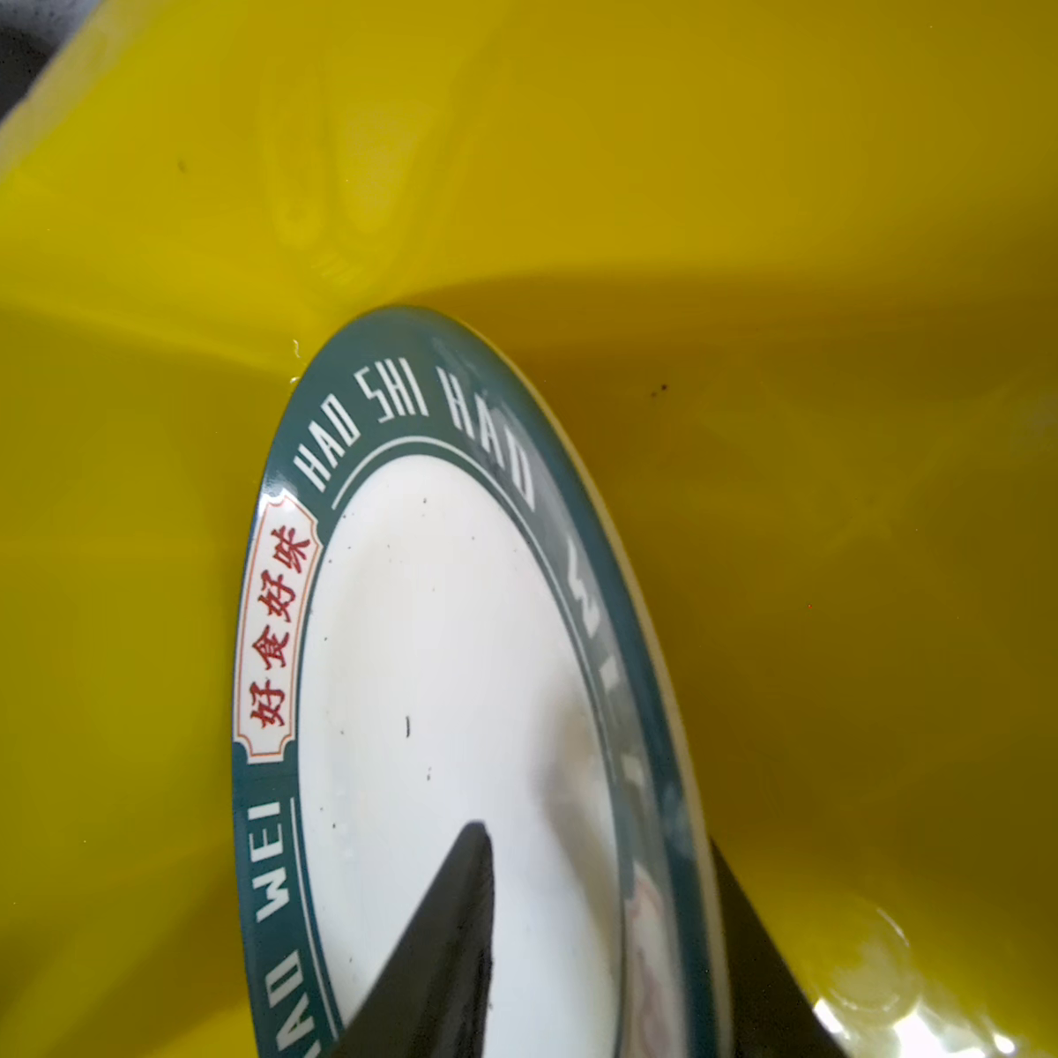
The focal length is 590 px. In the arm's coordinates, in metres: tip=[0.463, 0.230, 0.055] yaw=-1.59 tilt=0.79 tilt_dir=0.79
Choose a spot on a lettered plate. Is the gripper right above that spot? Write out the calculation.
Lettered plate: at (452, 677)
Spot straight below the gripper: (620, 822)
Gap right in the image ≈ -0.046 m
Gap up in the image ≈ 0.017 m
Image right, in the arm's axes = (cos(yaw), sin(yaw)) = (cos(-1.59), sin(-1.59)) = (-0.019, -1.000)
Image up, in the arm's axes = (-sin(yaw), cos(yaw)) = (1.000, -0.019)
Move = gap right × image right + gap up × image up = -0.046 × (-0.019, -1.000) + 0.017 × (1.000, -0.019) = (0.018, 0.046) m
Goal = tip + move = (0.463, 0.230) + (0.018, 0.046) = (0.481, 0.276) m
Length of the move = √(0.018² + 0.046²) = 0.049 m
Lined up (within 0.02 m)? 0.049 ≥ 0.02, so no
